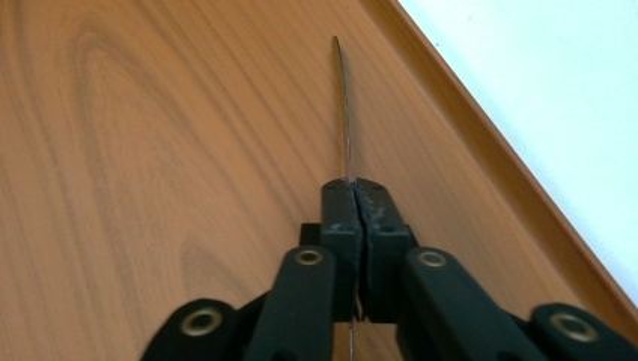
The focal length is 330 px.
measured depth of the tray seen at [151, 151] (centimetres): 12.5
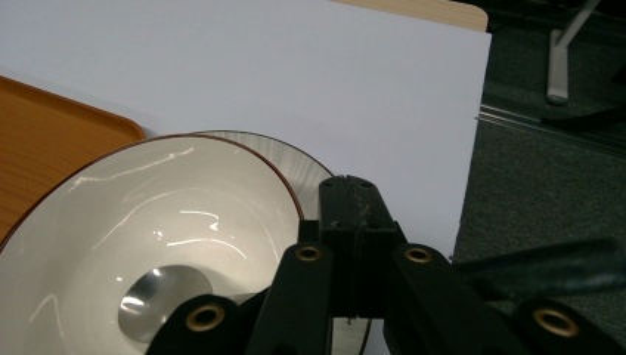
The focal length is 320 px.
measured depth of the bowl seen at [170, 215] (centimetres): 15.8
